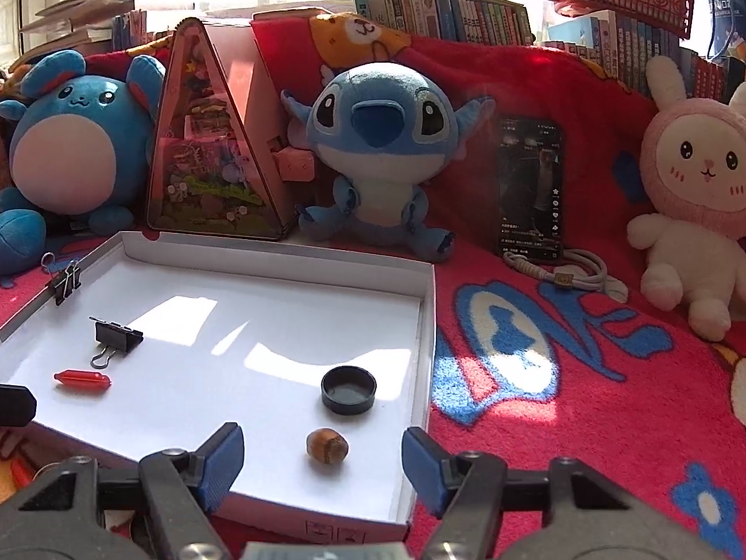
I'd like to know the width of the black round lid @ 349,389.
Answer:
3.3 cm
Which one is farther, camera-wise: the black round lid @ 349,389 or the white shallow box @ 244,324?
(A) the white shallow box
(B) the black round lid
Answer:
(A)
